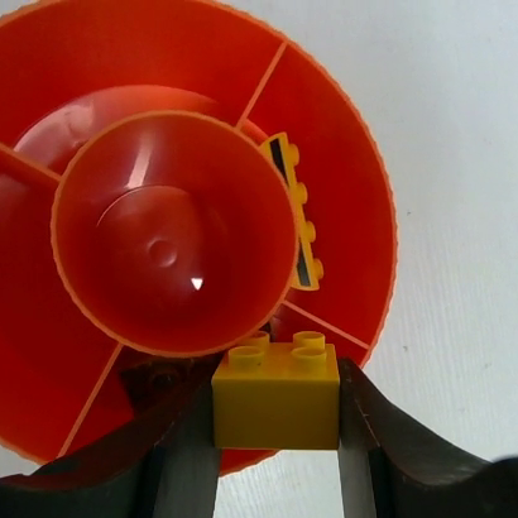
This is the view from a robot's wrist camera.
Would you say the yellow brick is wider than 0.05 m? Answer: No
Find the distance between the yellow brick and the camera. Answer in a sentence. Answer: The yellow brick appears at a camera distance of 0.12 m.
